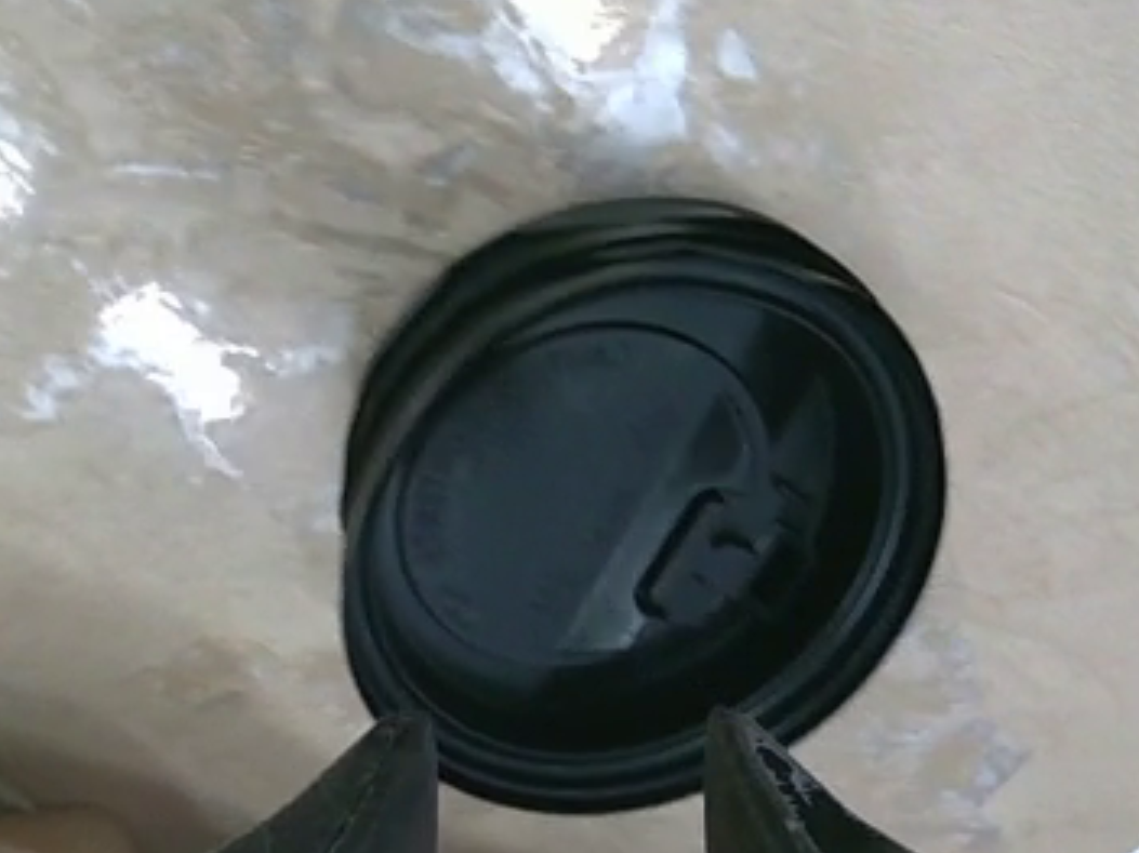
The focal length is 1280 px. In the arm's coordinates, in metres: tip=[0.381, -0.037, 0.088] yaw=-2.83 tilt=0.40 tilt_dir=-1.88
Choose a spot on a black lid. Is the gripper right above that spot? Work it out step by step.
Black lid: pixel (644, 455)
Going straight down, the gripper lands at: (495, 535)
Error right in the image ≈ 0.022 m
Error up in the image ≈ 0.010 m
Image right, in the arm's axes = (cos(yaw), sin(yaw)) = (cos(-2.83), sin(-2.83)) = (-0.952, -0.307)
Image up, in the arm's axes = (-sin(yaw), cos(yaw)) = (0.307, -0.952)
Move = error right * image right + error up * image up = 0.022 * (-0.952, -0.307) + 0.010 * (0.307, -0.952) = (-0.018, -0.016) m
New position = tip + move = (0.381, -0.037) + (-0.018, -0.016) = (0.363, -0.053) m
Length of the move = sqrt((-0.018)^2 + (-0.016)^2) = 0.024 m
Lined up (within 0.02 m)? 0.024 >= 0.02, so no
